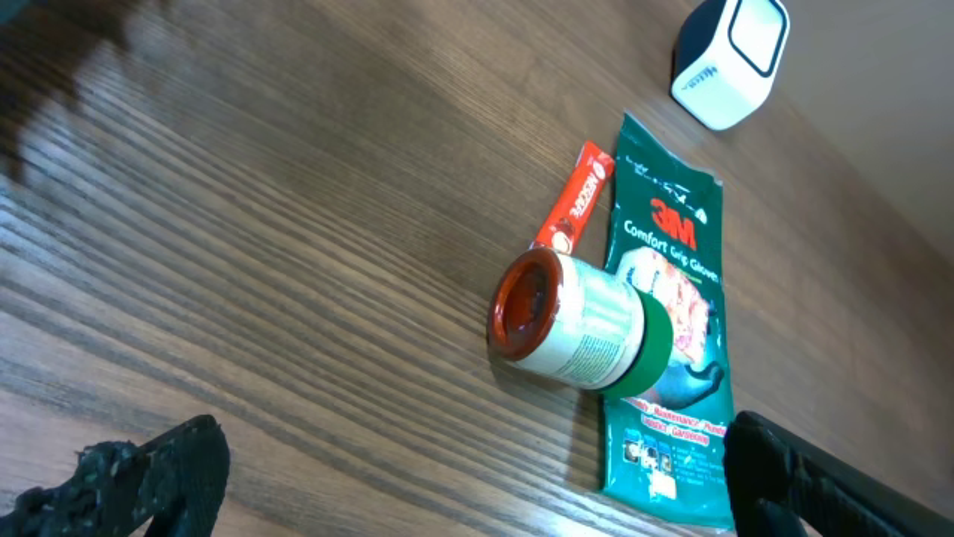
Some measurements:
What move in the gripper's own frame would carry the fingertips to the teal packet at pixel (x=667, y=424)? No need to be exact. You'd move 13 centimetres right, 16 centimetres down and 17 centimetres forward.
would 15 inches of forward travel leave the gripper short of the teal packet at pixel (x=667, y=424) No
